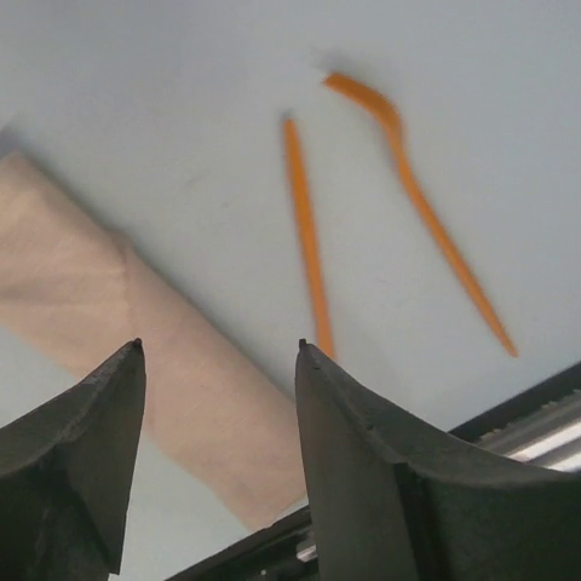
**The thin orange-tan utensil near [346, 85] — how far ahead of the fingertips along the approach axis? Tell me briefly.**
Approx. 14.4 centimeters.

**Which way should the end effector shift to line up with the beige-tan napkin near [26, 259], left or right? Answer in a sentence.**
It's left for the beige-tan napkin near [26, 259].

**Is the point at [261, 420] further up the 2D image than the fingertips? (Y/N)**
N.

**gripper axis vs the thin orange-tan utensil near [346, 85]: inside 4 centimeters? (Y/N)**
N.

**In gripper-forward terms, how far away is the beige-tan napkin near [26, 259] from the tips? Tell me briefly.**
11.1 centimeters.

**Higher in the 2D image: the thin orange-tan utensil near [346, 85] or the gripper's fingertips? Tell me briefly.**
The thin orange-tan utensil near [346, 85] is higher in the 2D image.

